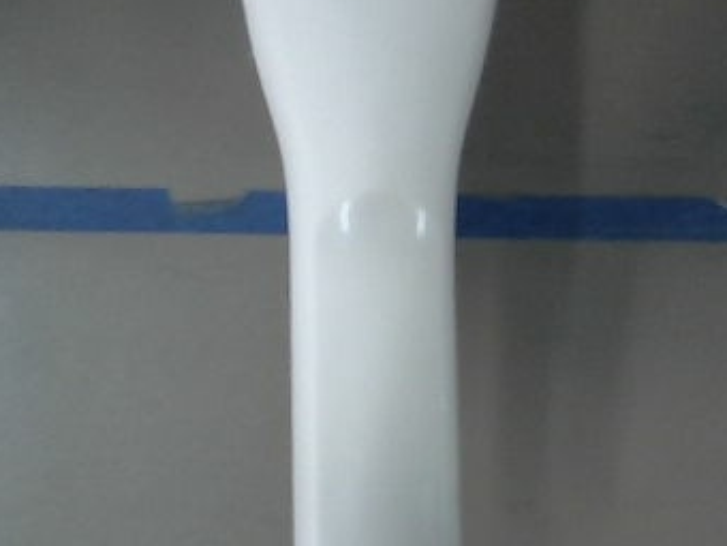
(1) distance camera point (82, 399)
Use cm. Return JSON.
Solution: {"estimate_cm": 22.4}
(2) Which is nearest the camera out of point (670, 264) and point (332, 360)? Return JSON.
Solution: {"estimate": "point (332, 360)"}
(3) Point (257, 39): less than 8 centimetres from camera? Return JSON.
Solution: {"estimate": false}
